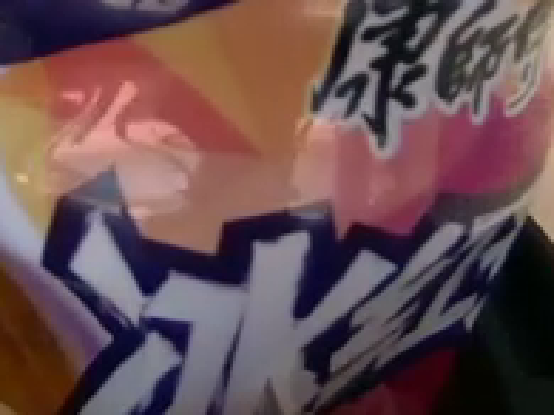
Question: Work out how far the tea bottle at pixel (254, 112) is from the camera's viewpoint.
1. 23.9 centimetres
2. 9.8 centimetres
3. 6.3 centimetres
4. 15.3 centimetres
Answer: 3

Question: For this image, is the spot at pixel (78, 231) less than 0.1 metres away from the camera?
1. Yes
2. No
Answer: 1

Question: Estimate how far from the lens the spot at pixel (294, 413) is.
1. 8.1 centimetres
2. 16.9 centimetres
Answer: 1

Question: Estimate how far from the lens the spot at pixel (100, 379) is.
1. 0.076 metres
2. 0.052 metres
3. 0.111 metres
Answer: 1

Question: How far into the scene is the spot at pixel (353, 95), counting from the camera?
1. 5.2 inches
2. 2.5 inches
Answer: 2

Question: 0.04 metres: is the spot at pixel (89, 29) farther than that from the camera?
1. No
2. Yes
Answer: 2

